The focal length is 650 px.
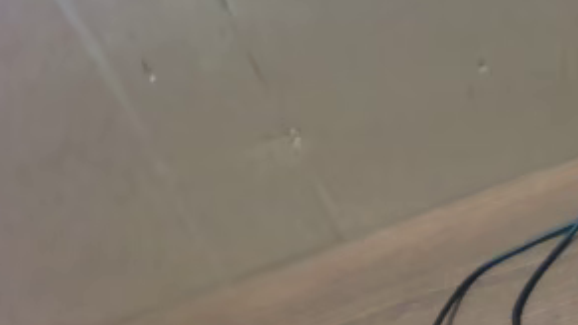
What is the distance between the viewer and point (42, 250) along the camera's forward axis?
756 mm

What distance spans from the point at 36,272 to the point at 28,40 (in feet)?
0.837

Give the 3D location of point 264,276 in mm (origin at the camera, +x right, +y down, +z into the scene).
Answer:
(-23, 118, 683)

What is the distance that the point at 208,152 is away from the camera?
0.670 metres

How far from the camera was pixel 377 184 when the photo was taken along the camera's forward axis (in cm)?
63.7

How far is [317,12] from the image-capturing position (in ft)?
1.951

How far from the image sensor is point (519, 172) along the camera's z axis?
0.596 metres

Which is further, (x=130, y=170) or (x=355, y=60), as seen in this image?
(x=130, y=170)

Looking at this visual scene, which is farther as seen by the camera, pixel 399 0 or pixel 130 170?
pixel 130 170

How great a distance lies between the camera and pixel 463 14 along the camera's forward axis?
1.843 feet

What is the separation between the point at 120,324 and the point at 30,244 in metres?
0.126

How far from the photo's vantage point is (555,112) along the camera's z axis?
1.864 feet

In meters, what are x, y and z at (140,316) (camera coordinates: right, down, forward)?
(-0.160, 0.172, 0.756)

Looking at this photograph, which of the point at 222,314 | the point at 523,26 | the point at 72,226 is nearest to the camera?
the point at 523,26

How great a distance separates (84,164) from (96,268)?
120mm

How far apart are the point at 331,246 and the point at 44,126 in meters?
0.305

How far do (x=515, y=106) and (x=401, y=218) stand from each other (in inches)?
6.25

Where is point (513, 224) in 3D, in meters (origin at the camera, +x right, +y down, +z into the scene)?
(0.187, 0.051, 0.516)

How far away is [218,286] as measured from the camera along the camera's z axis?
0.721 metres

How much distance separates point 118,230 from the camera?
725mm

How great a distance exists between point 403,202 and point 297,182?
0.351ft

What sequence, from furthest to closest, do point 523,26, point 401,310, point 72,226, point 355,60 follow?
point 72,226 → point 355,60 → point 523,26 → point 401,310

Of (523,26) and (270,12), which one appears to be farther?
(270,12)
